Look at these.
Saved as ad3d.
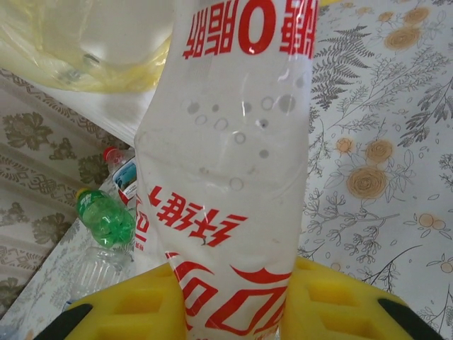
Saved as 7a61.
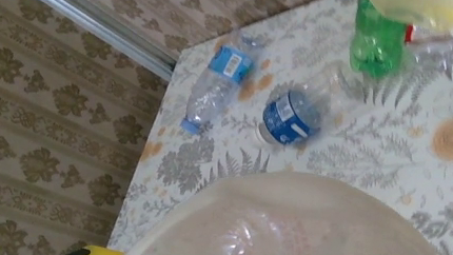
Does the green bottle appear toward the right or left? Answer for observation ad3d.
left
